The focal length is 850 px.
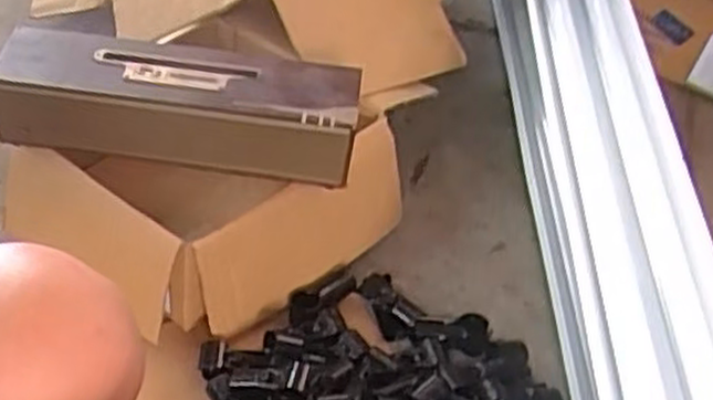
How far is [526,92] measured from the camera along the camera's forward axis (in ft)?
4.016

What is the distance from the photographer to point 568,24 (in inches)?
45.11

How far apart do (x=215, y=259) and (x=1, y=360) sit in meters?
0.501

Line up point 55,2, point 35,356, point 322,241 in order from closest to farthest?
point 35,356, point 322,241, point 55,2

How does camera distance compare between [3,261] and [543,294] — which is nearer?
[3,261]

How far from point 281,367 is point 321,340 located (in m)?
0.071

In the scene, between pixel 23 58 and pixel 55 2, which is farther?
pixel 55 2

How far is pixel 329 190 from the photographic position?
92.4cm

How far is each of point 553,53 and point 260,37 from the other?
14.59 inches

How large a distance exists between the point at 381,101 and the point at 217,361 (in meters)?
0.390

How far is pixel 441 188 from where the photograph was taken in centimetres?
118.9

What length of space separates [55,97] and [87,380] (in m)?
0.576

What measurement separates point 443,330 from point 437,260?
0.136 m

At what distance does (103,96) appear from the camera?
0.872 m

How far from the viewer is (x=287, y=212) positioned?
35.51 inches

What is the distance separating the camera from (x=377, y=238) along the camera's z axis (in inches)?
40.57

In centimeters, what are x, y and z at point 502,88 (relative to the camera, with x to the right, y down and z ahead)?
(22.1, -17.1, 139.4)

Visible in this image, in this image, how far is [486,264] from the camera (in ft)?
3.481

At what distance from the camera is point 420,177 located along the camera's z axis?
1171 mm

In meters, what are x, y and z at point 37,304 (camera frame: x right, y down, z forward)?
(-0.149, 0.049, 0.382)

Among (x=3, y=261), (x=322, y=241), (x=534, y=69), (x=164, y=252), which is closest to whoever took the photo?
(x=3, y=261)

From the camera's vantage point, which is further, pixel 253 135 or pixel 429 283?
pixel 429 283

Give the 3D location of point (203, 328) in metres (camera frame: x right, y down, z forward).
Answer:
(-0.166, 0.140, 0.914)
